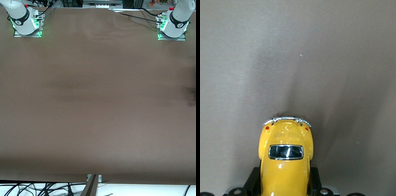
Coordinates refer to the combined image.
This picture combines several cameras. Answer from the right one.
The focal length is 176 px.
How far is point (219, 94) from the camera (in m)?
0.157
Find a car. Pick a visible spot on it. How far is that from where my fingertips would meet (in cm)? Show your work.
Where the fingertips would meet: pixel (285, 177), depth ~ 16.4 cm
Car: pixel (285, 149), depth ~ 13.5 cm
Forward = object depth - fingertip depth = 13.5 - 16.4 = -2.9 cm
Right of the fingertips ~ 0.2 cm
Down from the fingertips ~ -3.2 cm
Straight-line distance = sqrt(forward**2 + right**2 + down**2) = sqrt((-2.9)**2 + 0.2**2 + (-3.2)**2) = 4.3 cm
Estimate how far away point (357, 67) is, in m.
0.160
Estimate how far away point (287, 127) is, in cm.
14.4
